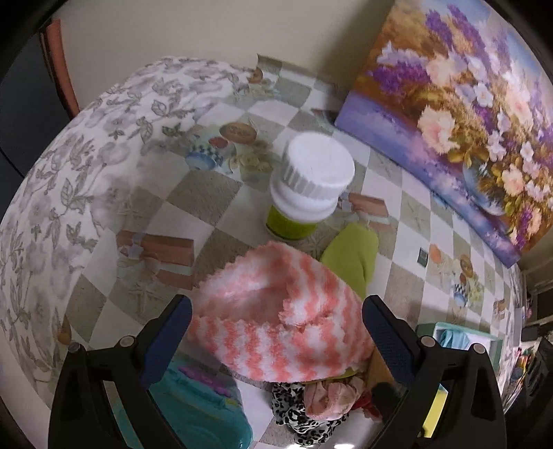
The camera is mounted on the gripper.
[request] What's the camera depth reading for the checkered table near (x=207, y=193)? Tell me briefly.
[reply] Maybe 22 cm.
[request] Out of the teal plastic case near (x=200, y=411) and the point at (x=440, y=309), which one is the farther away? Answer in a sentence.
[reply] That's the point at (x=440, y=309).
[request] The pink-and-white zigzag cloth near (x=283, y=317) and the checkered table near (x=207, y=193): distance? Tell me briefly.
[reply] approx 16 cm
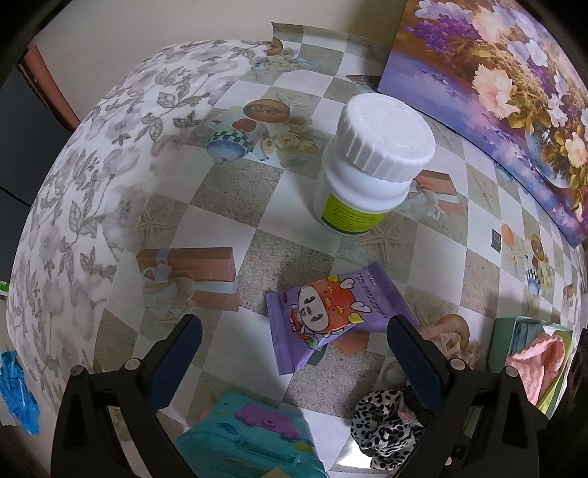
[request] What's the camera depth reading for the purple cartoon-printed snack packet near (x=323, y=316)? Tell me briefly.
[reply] Maybe 13 cm.
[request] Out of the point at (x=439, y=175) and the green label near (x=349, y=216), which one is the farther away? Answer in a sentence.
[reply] That's the point at (x=439, y=175).
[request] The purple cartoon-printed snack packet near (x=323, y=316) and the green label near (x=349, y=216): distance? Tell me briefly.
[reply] approx 6 cm
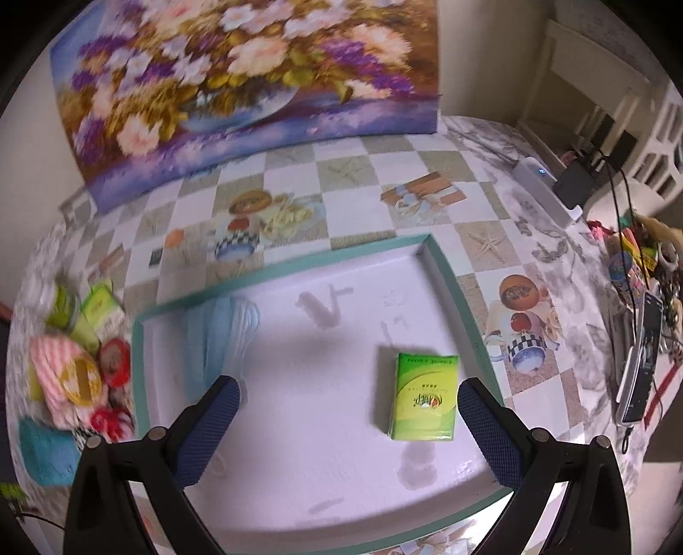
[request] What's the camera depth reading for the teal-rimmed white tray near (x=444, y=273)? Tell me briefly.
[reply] Maybe 21 cm.
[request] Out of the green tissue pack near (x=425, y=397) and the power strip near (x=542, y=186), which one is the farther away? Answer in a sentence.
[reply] That's the power strip.
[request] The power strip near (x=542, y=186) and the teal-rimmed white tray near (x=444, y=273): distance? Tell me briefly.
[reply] approx 23 cm
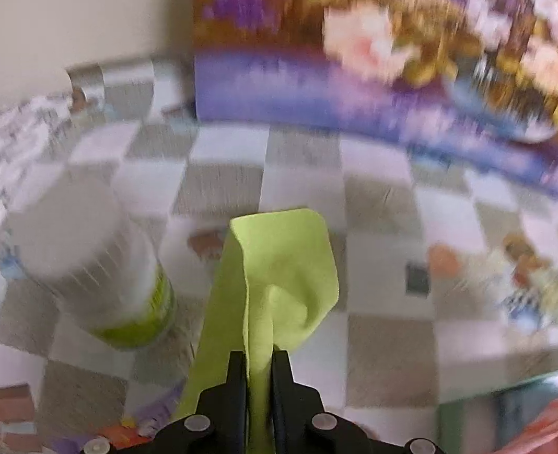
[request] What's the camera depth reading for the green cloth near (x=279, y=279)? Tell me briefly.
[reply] Maybe 14 cm.
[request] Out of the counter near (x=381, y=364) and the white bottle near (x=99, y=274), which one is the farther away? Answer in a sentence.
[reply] That's the counter.
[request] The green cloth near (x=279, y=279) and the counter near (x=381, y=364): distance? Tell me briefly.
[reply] approx 10 cm
